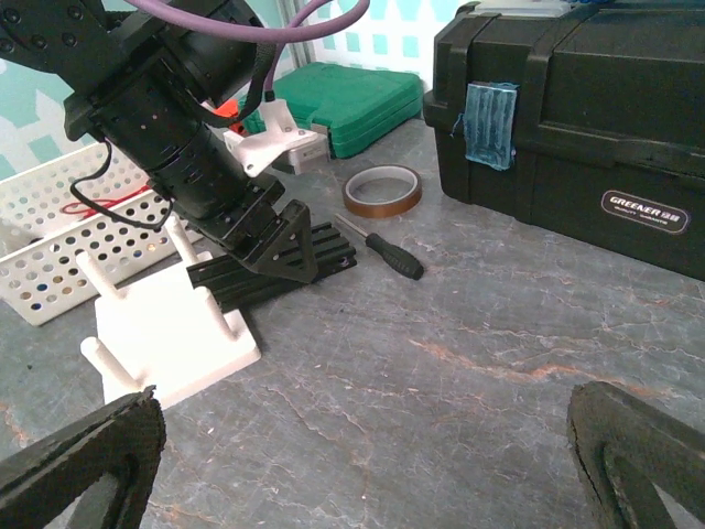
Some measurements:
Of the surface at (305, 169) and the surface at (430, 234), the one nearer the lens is the surface at (305, 169).
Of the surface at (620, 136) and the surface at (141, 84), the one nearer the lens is the surface at (141, 84).
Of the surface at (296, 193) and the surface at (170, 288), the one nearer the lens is the surface at (170, 288).
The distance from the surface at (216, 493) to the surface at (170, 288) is 20.8 cm.
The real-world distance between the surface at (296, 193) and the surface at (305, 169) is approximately 18.2 cm.
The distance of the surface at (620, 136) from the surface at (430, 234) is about 18.4 cm.
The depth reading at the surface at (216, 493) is 27.6 cm.
